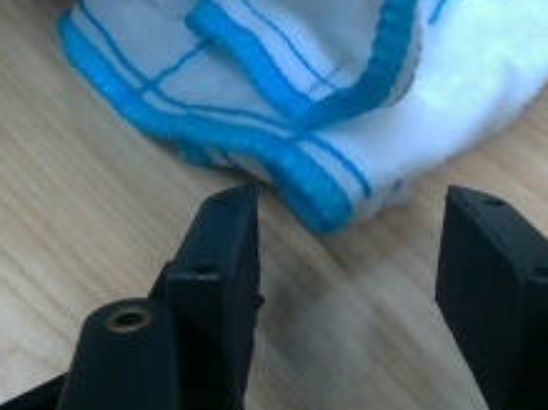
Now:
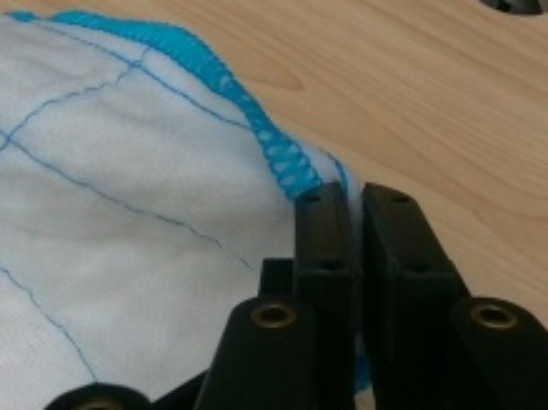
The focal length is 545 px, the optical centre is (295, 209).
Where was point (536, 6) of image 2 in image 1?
out of view
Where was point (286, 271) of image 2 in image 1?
on the gripper
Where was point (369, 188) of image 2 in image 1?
on the gripper
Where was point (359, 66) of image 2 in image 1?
out of view
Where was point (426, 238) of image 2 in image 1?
on the gripper
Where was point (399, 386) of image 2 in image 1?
on the gripper
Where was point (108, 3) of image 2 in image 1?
out of view
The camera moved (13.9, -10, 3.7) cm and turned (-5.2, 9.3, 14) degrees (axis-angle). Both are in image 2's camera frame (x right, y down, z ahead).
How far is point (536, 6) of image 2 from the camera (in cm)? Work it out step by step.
In image 1: out of view, so can't triangulate
Depth ≈ 23.5 cm
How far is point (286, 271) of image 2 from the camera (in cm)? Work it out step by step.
In image 1: it moves with the camera, so can't triangulate
Depth ≈ 9.2 cm
